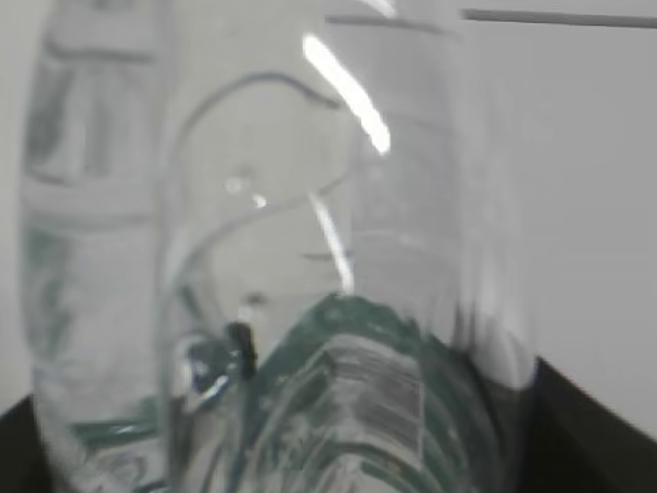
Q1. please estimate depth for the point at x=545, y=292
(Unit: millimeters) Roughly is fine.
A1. 369 millimeters

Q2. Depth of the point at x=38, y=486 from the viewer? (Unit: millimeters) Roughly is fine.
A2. 72 millimeters

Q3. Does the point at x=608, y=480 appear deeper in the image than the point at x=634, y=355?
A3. no

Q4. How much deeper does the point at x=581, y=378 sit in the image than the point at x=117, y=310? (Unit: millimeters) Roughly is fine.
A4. 121 millimeters

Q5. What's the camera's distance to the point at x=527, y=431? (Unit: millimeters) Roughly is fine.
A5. 89 millimeters

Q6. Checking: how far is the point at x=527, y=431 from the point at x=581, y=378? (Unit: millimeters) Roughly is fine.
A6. 287 millimeters

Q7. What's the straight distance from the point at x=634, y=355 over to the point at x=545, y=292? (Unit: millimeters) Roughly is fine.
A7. 52 millimeters

